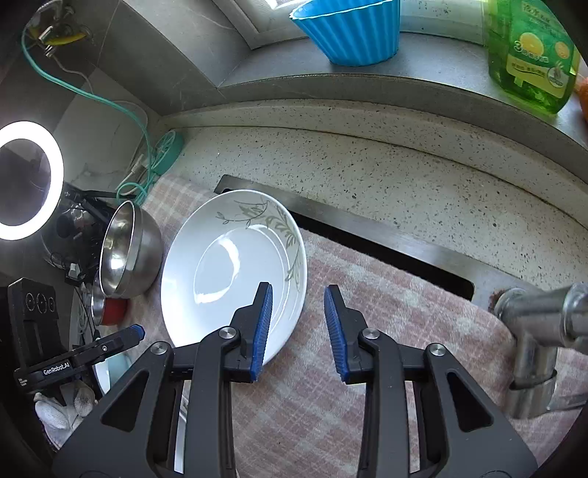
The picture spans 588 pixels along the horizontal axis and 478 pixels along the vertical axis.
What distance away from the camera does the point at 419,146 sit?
0.201 meters

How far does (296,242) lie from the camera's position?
0.183 m

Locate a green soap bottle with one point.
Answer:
[529, 55]

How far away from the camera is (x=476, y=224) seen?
0.531ft

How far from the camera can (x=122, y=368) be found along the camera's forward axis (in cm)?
24.0

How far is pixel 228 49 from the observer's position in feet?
0.883

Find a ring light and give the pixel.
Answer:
(26,180)

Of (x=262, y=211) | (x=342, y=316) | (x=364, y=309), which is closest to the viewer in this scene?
(x=342, y=316)

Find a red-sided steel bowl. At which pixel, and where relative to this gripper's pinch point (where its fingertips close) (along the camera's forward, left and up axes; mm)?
(110, 309), offset (144, 316, -94)

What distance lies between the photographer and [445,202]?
182mm

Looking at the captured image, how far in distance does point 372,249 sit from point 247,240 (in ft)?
0.409

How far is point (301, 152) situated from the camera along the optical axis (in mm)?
280

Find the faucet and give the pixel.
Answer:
(540,324)

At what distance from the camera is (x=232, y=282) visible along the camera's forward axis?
0.222 m

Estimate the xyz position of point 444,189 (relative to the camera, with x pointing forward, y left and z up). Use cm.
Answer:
(18.6, -14.8, 4.3)

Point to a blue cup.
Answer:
[349,29]

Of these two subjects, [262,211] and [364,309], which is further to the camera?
[262,211]

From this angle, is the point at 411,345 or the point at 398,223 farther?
the point at 398,223

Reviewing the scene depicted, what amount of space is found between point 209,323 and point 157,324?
0.118m

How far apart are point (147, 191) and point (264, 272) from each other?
0.413 meters

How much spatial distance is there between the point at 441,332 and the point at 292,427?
5.81 inches

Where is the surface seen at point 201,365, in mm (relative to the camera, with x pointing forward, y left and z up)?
(60, 30, -43)

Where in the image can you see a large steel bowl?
[124,253]
